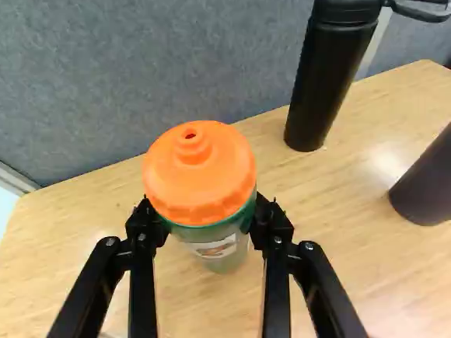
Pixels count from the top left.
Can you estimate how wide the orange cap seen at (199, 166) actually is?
It measures about 2.4 in.
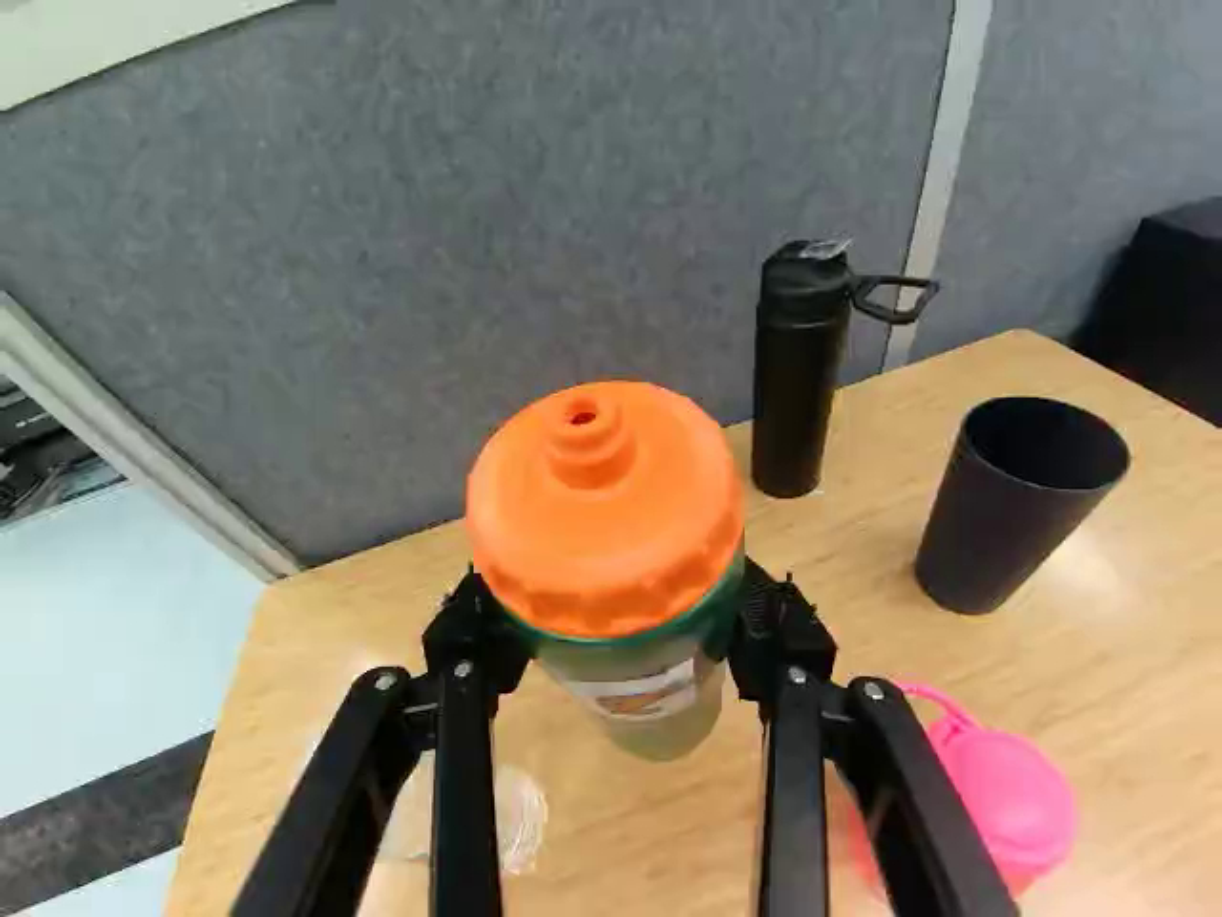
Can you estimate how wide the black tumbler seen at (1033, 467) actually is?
It measures about 3.6 in.
